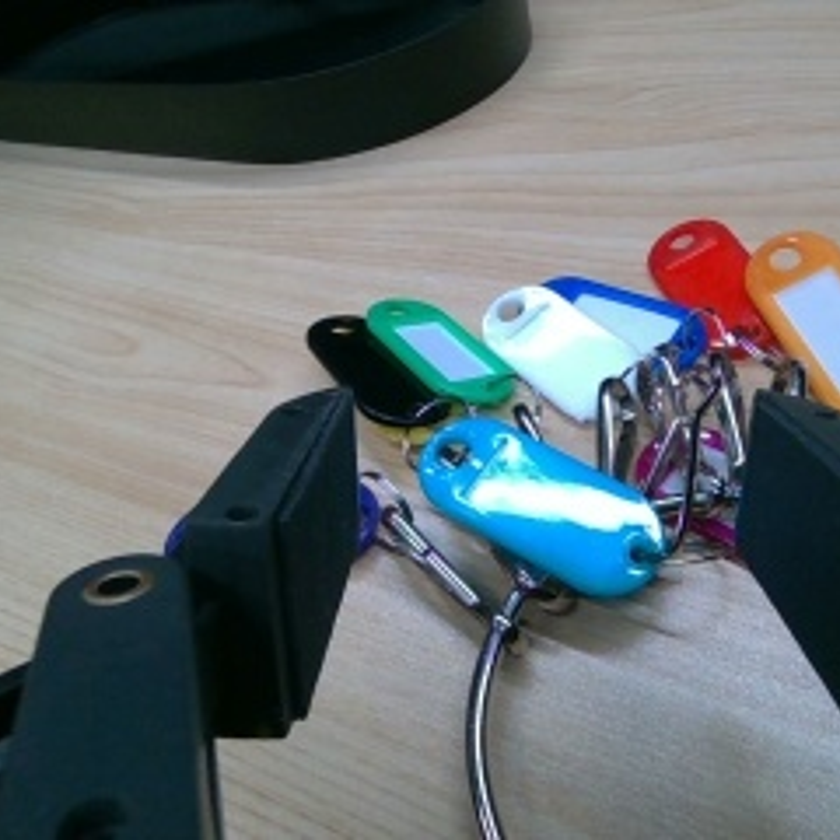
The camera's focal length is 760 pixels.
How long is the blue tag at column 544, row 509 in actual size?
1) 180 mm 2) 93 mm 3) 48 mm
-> 3
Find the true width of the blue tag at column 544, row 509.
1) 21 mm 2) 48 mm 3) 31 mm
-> 1
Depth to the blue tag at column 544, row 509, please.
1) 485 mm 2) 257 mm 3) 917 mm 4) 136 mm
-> 4
